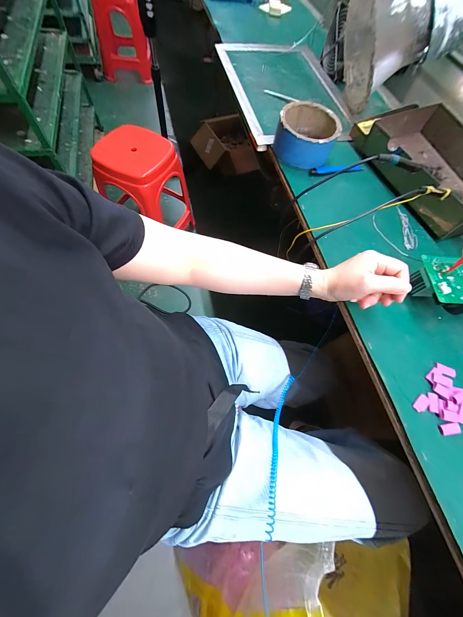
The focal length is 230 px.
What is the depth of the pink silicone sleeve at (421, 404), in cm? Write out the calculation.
Opposite edges: (420, 394), (420, 412)
Actual span ≈ 2.5 cm
Span in pixels = 412 - 394 = 18 px
Depth = focal length · actual span / span in pixels = 230 · 2.5 / 18 = 31.9 cm
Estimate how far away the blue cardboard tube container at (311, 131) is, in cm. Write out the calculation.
Opposite edges: (316, 103), (300, 169)
Actual span ≈ 14.3 cm
Span in pixels = √((316 - 300)² + (169 - 103)²) = 68 px
Depth = focal length · actual span / span in pixels = 230 · 14.3 / 68 = 48.4 cm
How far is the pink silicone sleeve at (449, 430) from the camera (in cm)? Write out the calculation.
Opposite edges: (439, 430), (461, 428)
Actual span ≈ 2.8 cm
Span in pixels = √((461 - 439)² + (430 - 428)²) = 22 px
Depth = focal length · actual span / span in pixels = 230 · 2.8 / 22 = 29.3 cm
